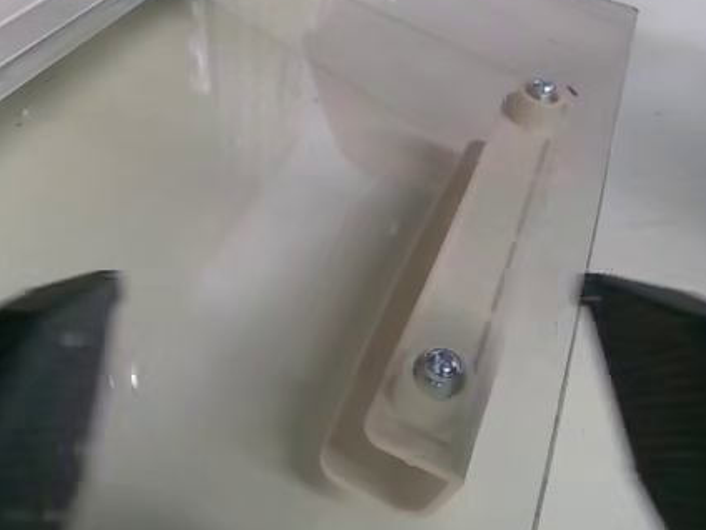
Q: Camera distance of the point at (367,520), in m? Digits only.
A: 0.138
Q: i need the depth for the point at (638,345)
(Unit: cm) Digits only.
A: 8.9
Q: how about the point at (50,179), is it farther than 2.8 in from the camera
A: Yes.
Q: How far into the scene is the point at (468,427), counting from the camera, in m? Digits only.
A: 0.122
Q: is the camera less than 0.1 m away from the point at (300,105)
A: No.
